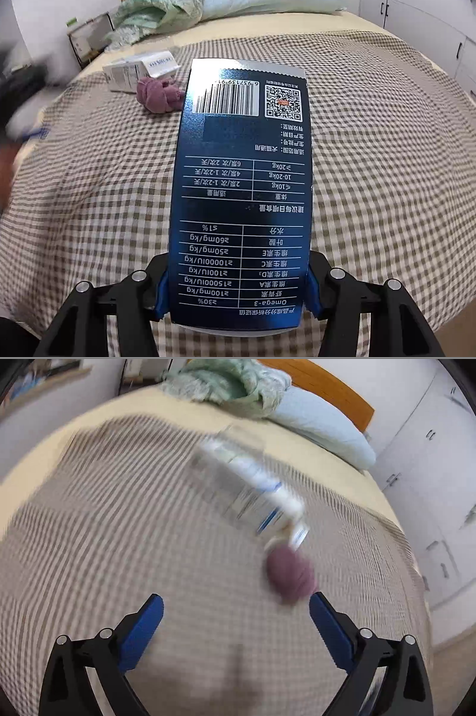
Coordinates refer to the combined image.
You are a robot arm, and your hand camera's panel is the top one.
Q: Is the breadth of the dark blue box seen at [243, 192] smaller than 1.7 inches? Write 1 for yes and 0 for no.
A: 0
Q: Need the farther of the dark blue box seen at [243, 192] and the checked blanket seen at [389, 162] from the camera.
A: the checked blanket
